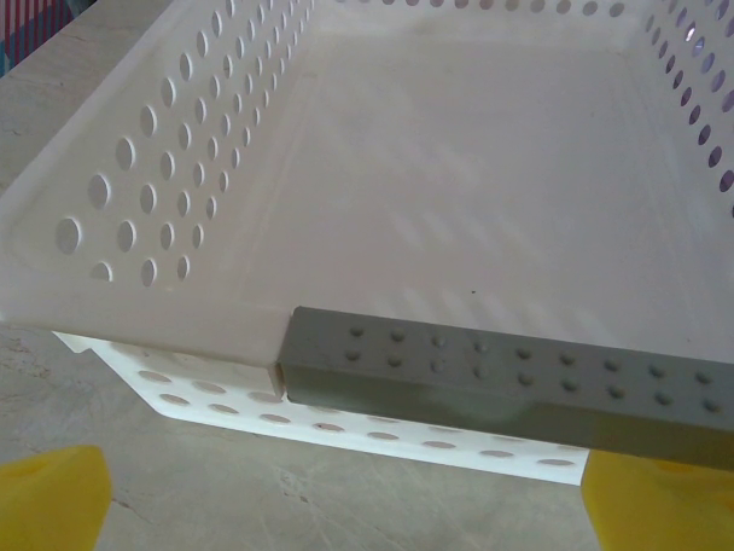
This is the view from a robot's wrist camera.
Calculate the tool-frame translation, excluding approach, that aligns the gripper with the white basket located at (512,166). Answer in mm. right by 80 millimetres; up by 28 millimetres
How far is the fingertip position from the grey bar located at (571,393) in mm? approximately 46 millimetres
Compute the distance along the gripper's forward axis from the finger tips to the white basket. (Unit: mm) approximately 157 millimetres
